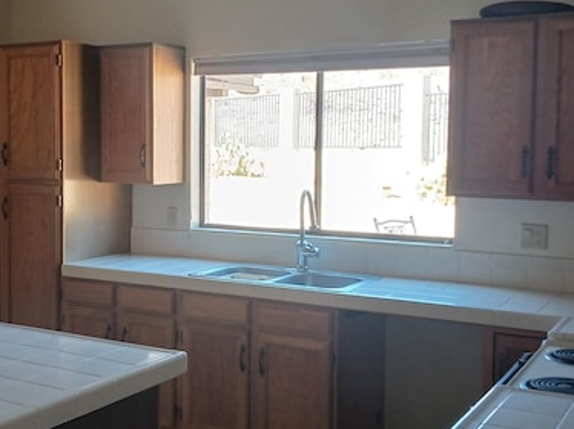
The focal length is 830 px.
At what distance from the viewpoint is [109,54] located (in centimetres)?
428

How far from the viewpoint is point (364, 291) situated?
11.6 ft

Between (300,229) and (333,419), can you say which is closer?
(333,419)

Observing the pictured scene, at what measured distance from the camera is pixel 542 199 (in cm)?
341

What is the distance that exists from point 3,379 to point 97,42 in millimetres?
3174

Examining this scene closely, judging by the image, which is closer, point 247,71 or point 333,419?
point 333,419

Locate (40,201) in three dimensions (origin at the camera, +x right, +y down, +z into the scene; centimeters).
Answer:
(-127, -7, 420)

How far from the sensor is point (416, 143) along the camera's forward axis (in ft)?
13.1

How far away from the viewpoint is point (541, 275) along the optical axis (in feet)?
12.1

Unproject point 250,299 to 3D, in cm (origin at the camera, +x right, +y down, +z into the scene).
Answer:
(-16, 38, 368)

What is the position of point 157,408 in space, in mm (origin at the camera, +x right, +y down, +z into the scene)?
(-340, 509, 2161)

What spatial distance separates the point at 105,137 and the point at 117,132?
0.29 feet

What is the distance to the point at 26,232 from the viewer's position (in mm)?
4248

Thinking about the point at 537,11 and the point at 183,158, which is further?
the point at 183,158

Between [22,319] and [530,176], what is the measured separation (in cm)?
262

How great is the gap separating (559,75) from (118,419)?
2.22 meters

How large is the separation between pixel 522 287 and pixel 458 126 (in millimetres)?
780

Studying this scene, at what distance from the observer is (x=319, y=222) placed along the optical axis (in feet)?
13.8

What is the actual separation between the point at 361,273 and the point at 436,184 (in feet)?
1.81

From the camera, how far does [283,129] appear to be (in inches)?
170

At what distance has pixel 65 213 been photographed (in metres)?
4.19
